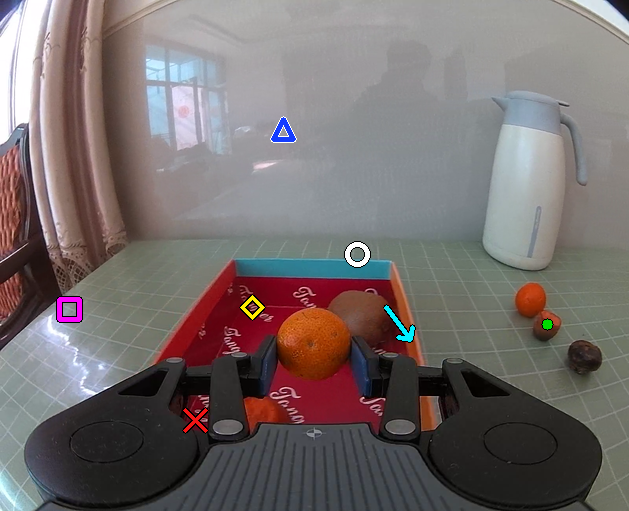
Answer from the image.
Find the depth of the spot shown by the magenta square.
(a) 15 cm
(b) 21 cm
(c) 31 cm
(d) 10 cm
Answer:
c
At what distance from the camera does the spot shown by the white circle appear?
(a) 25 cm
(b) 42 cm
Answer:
b
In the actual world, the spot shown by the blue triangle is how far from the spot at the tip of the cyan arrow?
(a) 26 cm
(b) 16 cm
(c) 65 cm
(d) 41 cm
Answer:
d
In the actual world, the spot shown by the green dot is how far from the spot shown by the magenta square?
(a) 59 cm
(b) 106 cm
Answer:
a
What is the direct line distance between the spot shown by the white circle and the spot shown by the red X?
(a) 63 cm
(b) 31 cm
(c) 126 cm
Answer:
b
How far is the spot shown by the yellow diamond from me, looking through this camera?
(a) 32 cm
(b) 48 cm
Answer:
a
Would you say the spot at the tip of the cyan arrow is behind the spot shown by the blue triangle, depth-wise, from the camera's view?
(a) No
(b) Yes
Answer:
a
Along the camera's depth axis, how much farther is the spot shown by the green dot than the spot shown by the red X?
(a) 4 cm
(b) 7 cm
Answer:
a
